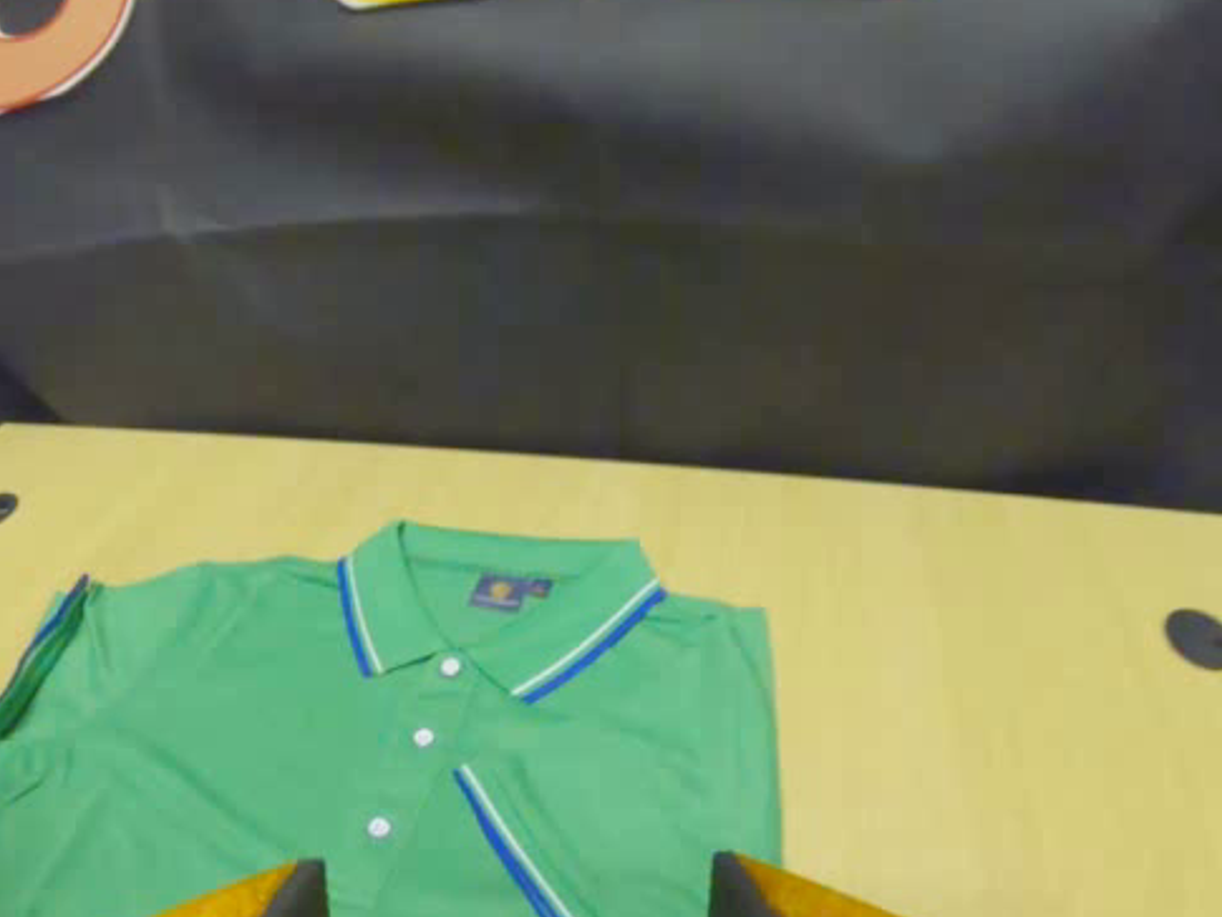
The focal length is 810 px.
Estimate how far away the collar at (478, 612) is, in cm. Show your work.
Actual size: about 15.5 cm
Edges: (340, 601), (631, 626)
Apparent size = sqrt((631 - 340)^2 + (626 - 601)^2) = 292 px
Distance = focal length * actual size / apparent size = 810 * 15.5 / 292 = 43.0 cm
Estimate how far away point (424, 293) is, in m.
0.51
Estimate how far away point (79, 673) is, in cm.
39.3
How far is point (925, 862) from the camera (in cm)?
26.6
